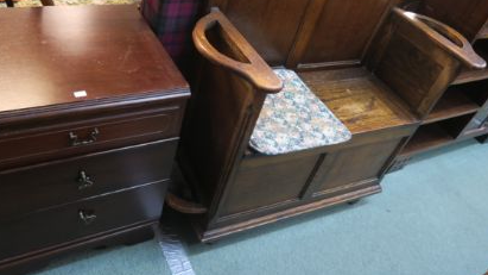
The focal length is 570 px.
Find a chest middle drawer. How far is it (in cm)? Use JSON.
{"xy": [67, 180], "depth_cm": 159.2}
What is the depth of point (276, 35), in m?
2.090
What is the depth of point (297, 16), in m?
2.078
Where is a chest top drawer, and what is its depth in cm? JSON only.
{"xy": [62, 138], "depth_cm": 147.2}
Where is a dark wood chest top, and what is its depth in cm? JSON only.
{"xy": [49, 60], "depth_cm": 152.9}
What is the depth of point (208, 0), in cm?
183.0
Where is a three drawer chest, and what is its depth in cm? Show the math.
Location: (58, 129)
Edge pixels: (54, 7), (63, 252)
Apparent size = √((63 − 54)² + (252 − 7)²) = 245 px
True size ≈ 66.9 cm
Distance = focal length × true size / apparent size = 570 × 66.9 / 245 = 155.6 cm
